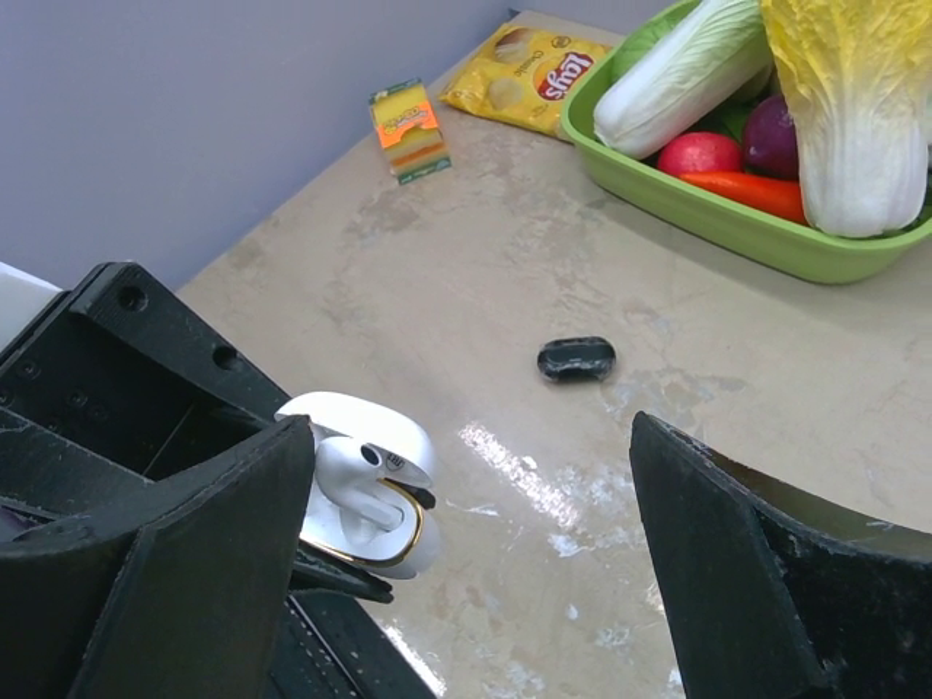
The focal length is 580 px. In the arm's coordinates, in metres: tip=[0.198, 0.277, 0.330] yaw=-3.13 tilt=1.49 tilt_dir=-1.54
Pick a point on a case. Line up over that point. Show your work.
Case: at (382, 437)
Spot straight below the gripper: (583, 634)
Offset right in the image ≈ -0.023 m
Offset up in the image ≈ -0.003 m
Image right, in the arm's axes = (cos(yaw), sin(yaw)) = (cos(-3.13), sin(-3.13)) = (-1.000, -0.012)
Image up, in the arm's axes = (-sin(yaw), cos(yaw)) = (0.012, -1.000)
Move = offset right × image right + offset up × image up = -0.023 × (-1.000, -0.012) + (-0.003) × (0.012, -1.000) = (0.023, 0.003) m
New position = tip + move = (0.198, 0.277) + (0.023, 0.003) = (0.221, 0.280) m
Length of the move = √(0.023² + 0.003²) = 0.023 m
Lined up before moving (within 0.02 m)? 0.023 ≥ 0.02, so no
